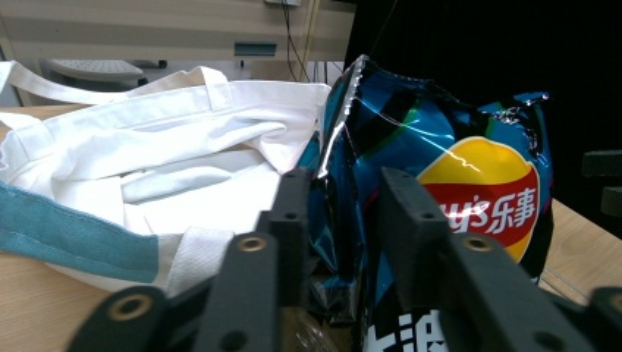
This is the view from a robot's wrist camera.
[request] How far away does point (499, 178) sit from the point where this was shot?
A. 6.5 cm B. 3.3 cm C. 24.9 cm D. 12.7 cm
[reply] D
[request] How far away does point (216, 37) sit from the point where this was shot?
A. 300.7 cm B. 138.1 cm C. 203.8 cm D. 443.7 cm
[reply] B
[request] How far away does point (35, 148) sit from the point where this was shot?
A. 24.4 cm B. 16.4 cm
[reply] A
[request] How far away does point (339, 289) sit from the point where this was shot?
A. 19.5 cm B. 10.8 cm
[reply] B
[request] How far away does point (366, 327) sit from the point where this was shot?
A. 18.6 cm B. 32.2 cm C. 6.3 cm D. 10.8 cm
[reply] D
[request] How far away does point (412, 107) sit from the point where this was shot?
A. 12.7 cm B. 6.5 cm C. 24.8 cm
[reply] A
